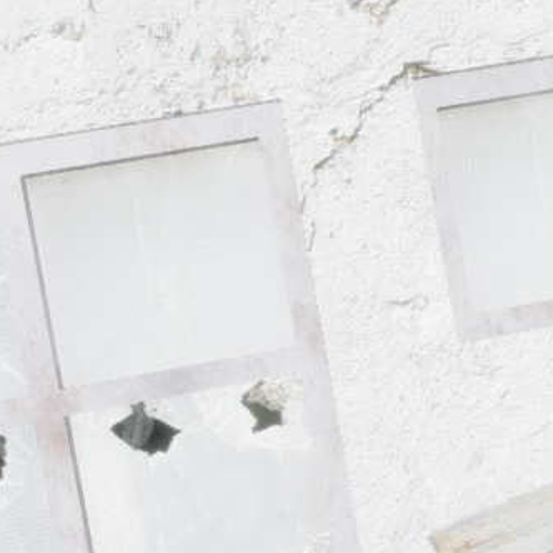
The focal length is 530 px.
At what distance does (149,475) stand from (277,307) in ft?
25.6

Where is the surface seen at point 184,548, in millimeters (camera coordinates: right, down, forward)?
(-1765, 5286, 9986)

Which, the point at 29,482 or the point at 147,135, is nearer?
the point at 147,135

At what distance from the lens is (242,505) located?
9.49 metres

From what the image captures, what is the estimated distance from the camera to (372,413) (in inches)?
100

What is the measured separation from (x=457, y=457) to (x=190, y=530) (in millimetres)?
9841

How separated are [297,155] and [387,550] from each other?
198cm

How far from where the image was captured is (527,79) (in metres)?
2.71

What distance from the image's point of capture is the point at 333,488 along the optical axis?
2545 mm

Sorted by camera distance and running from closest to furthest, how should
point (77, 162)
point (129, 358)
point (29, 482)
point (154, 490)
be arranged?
point (77, 162) → point (29, 482) → point (154, 490) → point (129, 358)

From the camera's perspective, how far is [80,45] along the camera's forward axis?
2.69 m

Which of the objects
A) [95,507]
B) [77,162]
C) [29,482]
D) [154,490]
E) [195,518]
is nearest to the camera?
[77,162]

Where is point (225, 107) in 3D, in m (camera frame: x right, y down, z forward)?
(-0.24, -0.80, 2.67)

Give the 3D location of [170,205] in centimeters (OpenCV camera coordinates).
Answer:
(-229, -149, 1203)

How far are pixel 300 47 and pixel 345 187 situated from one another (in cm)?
71

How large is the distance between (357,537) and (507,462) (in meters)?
0.83

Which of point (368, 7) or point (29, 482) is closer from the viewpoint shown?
point (368, 7)

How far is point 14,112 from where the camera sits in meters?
2.66

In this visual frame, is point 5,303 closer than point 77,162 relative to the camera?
No

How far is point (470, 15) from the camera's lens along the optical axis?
2702mm

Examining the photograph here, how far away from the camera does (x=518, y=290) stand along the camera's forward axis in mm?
21996

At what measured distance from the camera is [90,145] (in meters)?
2.69

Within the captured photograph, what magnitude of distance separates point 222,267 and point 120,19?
59.9 ft
